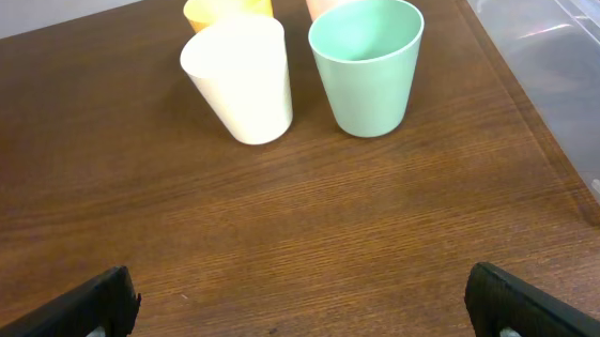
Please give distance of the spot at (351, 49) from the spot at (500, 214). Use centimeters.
Estimated: 16.2 cm.
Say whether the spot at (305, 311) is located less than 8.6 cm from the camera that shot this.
No.
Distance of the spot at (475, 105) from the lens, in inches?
Somewhere near 11.0 in.
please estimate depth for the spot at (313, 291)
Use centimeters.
21.6 cm, roughly.
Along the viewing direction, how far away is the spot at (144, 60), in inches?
I'd estimate 17.0 in.
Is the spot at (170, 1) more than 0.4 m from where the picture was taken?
Yes.
